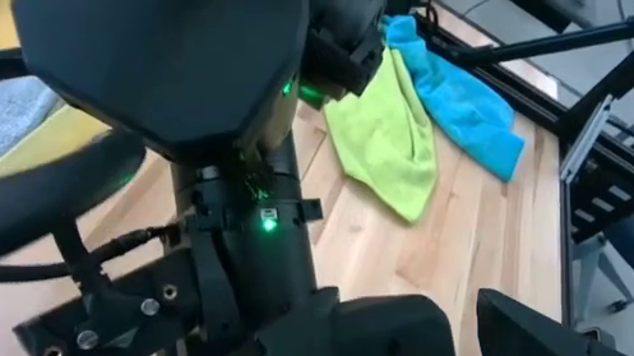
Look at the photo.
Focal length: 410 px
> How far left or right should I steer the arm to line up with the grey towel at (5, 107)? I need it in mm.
Left 312 millimetres
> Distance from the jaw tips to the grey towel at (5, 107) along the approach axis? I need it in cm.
Roughly 25.4 centimetres
